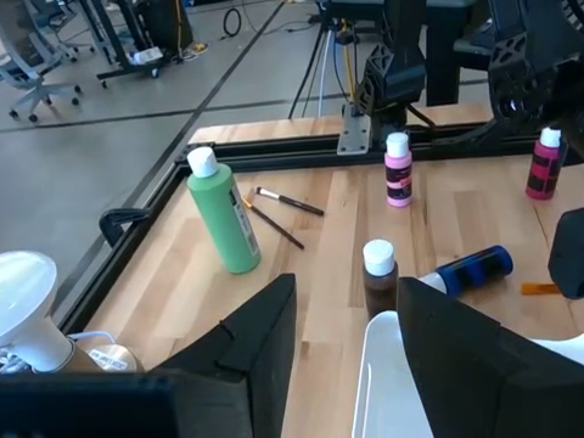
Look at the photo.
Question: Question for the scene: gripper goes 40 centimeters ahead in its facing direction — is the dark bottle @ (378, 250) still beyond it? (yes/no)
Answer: no

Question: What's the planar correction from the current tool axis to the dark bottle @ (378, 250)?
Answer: right: 4.9 centimeters, down: 8.8 centimeters

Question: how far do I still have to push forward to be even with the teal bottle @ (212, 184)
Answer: 30.6 centimeters

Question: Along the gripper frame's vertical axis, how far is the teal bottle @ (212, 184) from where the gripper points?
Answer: down: 4.8 centimeters

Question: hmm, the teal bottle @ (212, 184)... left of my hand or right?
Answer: left

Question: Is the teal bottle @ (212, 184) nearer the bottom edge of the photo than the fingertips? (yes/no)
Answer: no

